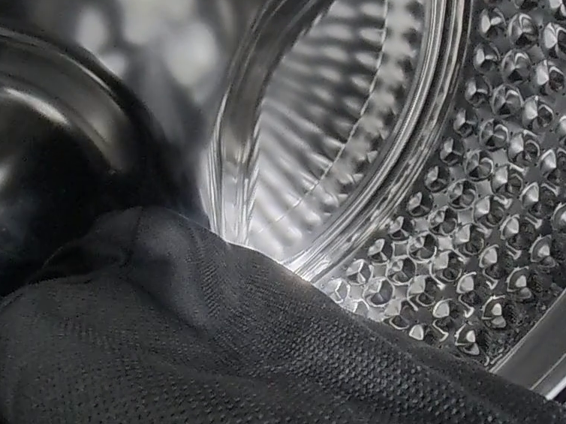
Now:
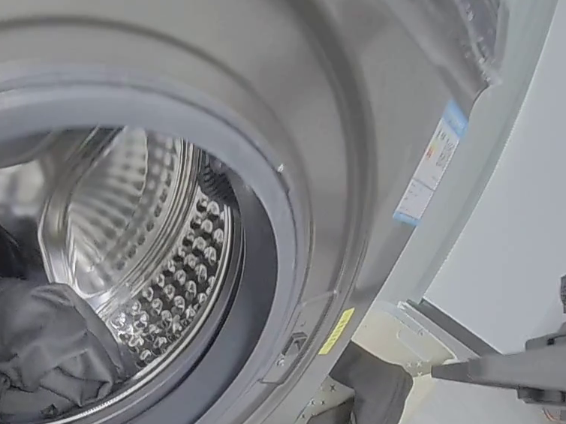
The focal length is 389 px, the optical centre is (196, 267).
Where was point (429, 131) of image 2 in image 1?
out of view
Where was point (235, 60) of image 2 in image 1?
out of view
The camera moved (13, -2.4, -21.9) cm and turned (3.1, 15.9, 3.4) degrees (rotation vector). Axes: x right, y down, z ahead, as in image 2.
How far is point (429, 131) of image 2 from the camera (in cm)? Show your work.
Match in image 1: out of view, so can't triangulate
Depth by eye ≈ 27.9 cm
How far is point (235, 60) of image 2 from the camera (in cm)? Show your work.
Match in image 1: out of view, so can't triangulate
Depth by eye ≈ 17.3 cm
